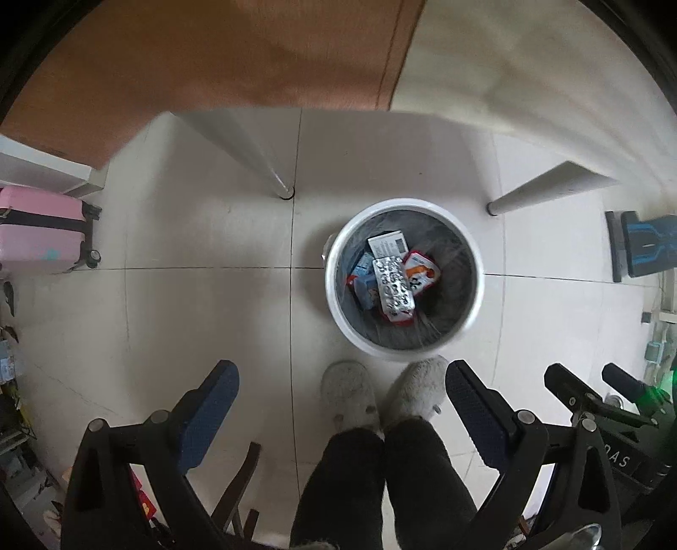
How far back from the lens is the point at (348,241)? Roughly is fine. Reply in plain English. By my estimate, the point at (348,241) is 374 mm from the camera.
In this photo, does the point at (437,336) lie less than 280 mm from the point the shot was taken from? no
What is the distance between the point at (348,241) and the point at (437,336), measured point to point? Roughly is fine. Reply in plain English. Measured in 3D, the distance from the point at (348,241) to the point at (437,336) is 202 mm.
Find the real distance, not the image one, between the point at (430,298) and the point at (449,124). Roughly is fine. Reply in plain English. The 3D distance between the point at (430,298) and the point at (449,124) comes to 521 mm.
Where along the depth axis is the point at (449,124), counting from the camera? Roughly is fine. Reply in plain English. The point at (449,124) lies at roughly 596 mm from the camera.
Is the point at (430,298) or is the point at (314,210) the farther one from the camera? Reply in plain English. As for the point at (430,298) and the point at (314,210), the farther away is the point at (314,210).
